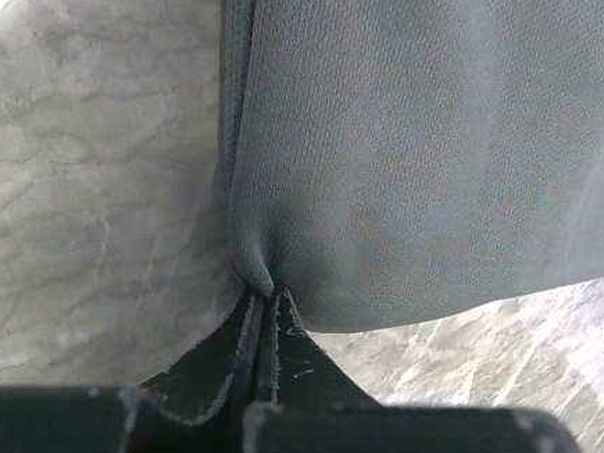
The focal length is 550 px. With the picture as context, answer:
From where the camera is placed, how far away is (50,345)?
12.5 cm

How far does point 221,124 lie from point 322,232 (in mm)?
39

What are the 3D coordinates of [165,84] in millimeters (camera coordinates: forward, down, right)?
(115, -30, -29)

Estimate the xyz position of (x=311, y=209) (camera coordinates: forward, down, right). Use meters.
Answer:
(0.139, -0.004, 0.002)

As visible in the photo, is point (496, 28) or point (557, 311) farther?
point (557, 311)

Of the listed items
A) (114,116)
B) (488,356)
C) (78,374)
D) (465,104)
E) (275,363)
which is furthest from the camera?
(488,356)

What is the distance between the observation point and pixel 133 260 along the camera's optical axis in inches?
5.04

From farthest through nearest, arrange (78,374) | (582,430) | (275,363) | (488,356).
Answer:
(582,430) → (488,356) → (78,374) → (275,363)

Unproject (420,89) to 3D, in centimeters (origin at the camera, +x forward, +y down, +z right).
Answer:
(14.2, -3.5, 3.1)

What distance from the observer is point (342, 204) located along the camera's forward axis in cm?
14.4

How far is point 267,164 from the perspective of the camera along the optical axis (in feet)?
0.424

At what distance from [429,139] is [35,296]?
0.107m

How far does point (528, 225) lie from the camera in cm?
19.0

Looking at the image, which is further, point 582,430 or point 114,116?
point 582,430

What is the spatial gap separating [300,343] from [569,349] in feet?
0.761

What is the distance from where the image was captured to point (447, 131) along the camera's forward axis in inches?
6.03

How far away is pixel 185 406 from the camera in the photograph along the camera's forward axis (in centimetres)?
7.1

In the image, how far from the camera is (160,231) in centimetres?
12.9

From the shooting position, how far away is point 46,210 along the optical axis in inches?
4.43

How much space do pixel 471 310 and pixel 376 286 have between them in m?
0.070

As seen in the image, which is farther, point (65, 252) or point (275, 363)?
point (65, 252)

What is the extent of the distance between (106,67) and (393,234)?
0.089 m

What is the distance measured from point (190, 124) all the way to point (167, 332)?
0.056 meters
